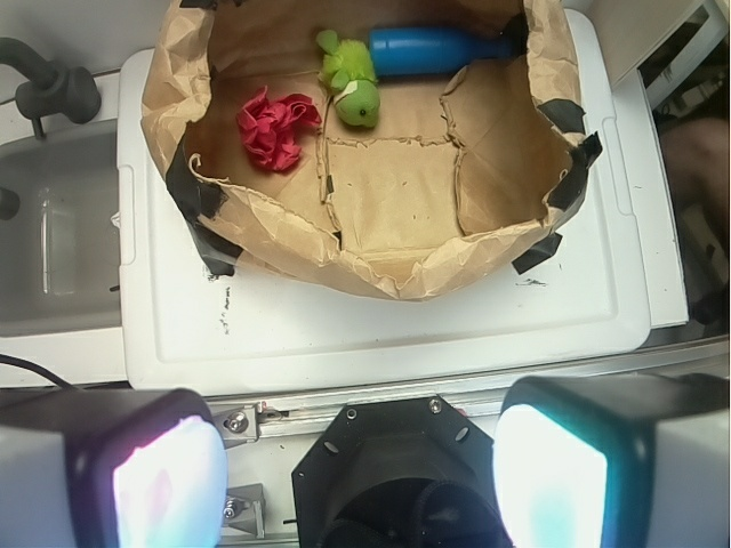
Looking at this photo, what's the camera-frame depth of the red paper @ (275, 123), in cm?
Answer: About 25.5 centimeters
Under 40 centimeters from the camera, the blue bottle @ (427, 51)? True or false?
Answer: True
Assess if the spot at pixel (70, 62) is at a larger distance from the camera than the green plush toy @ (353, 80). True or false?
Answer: True
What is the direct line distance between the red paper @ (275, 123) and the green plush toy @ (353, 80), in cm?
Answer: About 6.6 centimeters
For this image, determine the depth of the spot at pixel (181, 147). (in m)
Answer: About 0.166 meters
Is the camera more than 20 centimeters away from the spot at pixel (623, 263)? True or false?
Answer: True
